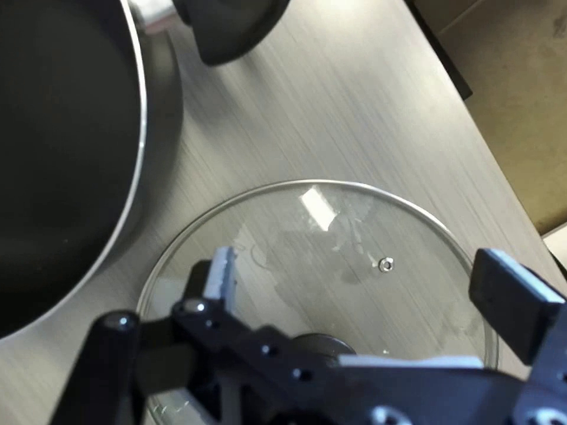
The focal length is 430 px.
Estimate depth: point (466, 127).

Estimated at 28.2 centimetres.

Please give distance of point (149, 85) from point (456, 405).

Best guess: 16.0 centimetres.

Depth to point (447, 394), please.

Maybe 8.9 centimetres.

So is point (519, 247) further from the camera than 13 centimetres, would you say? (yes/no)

yes

